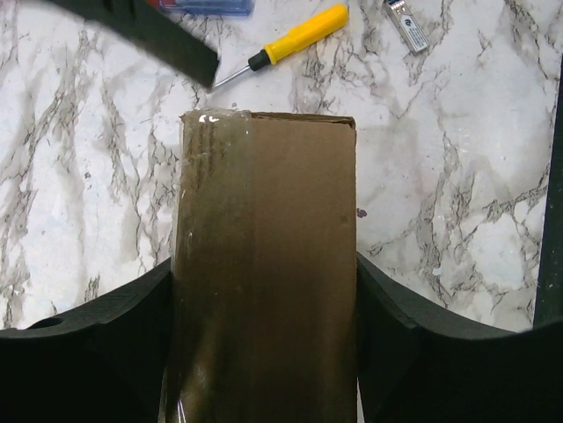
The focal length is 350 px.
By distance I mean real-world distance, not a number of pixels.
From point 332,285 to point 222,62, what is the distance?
0.299 meters

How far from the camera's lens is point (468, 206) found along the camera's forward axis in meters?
0.279

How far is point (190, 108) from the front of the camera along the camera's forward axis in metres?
0.339

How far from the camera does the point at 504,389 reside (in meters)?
0.045

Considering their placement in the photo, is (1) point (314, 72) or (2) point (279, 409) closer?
(2) point (279, 409)

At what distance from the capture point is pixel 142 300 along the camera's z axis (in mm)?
89

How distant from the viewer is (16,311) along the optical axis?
0.346 meters

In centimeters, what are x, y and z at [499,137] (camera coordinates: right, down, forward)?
(17.7, -6.5, 28.2)

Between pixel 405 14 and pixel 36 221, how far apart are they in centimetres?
41.3

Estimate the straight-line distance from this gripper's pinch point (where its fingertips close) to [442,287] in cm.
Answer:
18.7

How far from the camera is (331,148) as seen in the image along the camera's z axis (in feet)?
0.396

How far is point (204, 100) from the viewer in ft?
1.109

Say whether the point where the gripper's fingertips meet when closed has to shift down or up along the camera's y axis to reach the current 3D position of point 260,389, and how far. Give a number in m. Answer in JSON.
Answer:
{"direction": "down", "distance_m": 0.036}

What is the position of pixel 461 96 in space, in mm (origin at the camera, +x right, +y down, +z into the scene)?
(151, -102, 292)

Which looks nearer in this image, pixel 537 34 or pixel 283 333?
pixel 283 333

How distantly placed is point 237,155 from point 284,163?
0.016 metres

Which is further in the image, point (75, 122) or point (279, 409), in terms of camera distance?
point (75, 122)

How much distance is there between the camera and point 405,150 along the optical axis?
29.4 centimetres

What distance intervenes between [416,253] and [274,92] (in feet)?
0.633

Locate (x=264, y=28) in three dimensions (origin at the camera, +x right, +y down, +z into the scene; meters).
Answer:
(-0.020, -0.183, 0.336)

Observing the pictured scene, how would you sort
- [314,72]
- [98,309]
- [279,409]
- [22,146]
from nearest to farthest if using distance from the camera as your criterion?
[98,309], [279,409], [314,72], [22,146]

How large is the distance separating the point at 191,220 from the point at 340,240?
5.1cm

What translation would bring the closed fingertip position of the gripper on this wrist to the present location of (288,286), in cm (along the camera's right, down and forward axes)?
(0.8, 0.4, -3.7)

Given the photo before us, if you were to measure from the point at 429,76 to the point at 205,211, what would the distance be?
0.879 ft

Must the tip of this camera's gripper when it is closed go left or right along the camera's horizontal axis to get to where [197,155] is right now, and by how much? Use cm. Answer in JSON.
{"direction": "left", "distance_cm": 2.3}

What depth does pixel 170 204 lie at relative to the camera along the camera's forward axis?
0.330 metres

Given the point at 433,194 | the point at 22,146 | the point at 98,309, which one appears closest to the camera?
the point at 98,309
